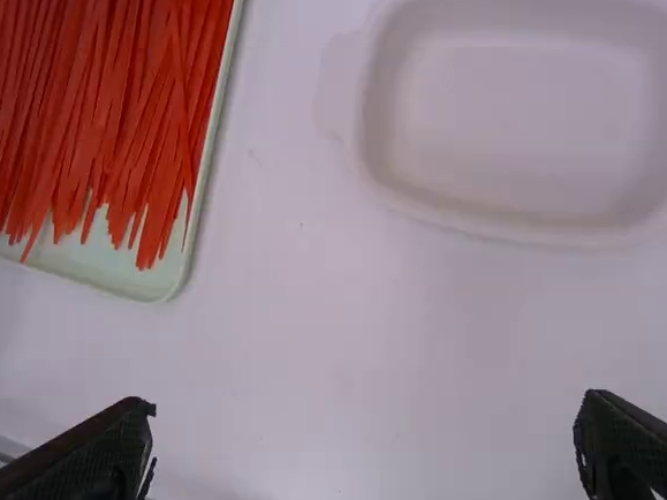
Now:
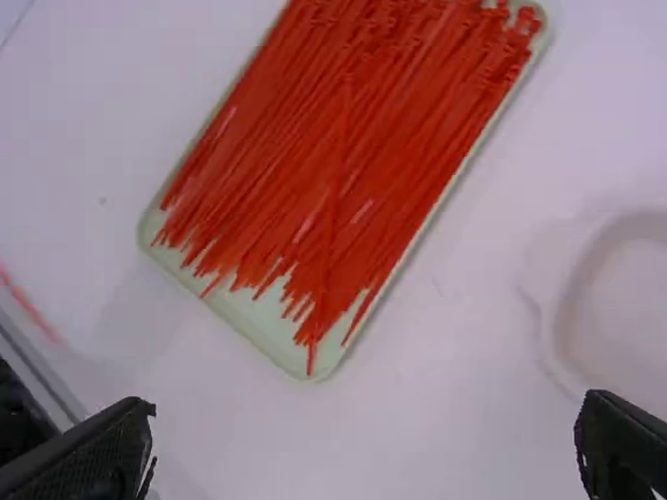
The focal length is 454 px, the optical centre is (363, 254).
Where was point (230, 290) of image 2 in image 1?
[55, 242]
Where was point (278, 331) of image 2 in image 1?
[118, 264]
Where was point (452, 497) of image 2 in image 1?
[331, 350]
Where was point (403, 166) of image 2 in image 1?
[175, 42]
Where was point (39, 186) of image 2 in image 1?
out of view
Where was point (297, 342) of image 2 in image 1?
[141, 268]
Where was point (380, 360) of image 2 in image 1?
[225, 252]
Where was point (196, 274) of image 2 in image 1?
[12, 241]
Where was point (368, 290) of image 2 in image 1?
[187, 190]
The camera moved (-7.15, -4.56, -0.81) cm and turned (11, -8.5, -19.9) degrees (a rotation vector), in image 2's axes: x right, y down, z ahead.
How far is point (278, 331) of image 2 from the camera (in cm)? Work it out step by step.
Same point in image 1: (118, 264)
Lens distortion: small
Without the rotation = (118, 264) rotated by (-11, 8.5, 19.9) degrees = (193, 279)
Shift in x = 193 − 278 = -85 px
Pixels from centre = 193 − 363 = -170 px
Depth = (focal length × move right − pixels from centre × move ahead) ÷ shift = (454 × (-7.15) − (-170) × (-0.81)) ÷ (-85) = (-3246.1 − 137.7) ÷ (-85) = -3383.8 ÷ (-85) = 39.8 cm
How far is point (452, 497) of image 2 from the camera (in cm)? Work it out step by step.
Same point in image 1: (331, 350)
Lens distortion: small
Without the rotation = (331, 350) rotated by (-11, 8.5, 19.9) degrees = (349, 438)
Shift in x = 349 − 452 = -103 px
Pixels from centre = 349 − 363 = -14 px
Depth = (focal length × move right − pixels from centre × move ahead) ÷ shift = (454 × (-7.15) − (-14) × (-0.81)) ÷ (-103) = (-3246.1 − 11.34) ÷ (-103) = -3257.44 ÷ (-103) = 31.6 cm
